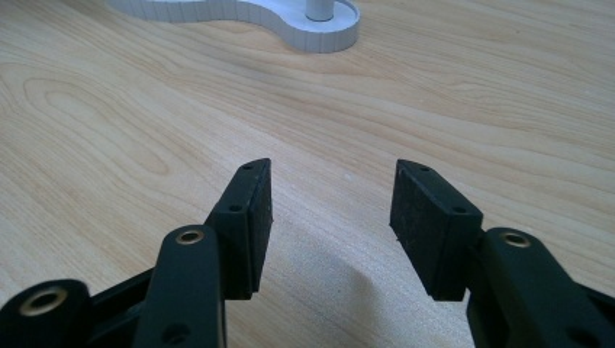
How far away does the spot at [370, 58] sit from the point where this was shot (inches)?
Its depth is about 9 inches.
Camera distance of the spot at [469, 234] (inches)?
3 inches from the camera.
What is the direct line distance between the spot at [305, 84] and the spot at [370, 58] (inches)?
Around 2 inches.
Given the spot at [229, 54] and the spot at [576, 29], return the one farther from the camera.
the spot at [576, 29]
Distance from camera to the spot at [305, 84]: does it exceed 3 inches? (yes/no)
yes
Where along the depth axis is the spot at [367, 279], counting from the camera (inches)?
Roughly 5 inches.
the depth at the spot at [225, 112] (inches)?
Its depth is about 7 inches.
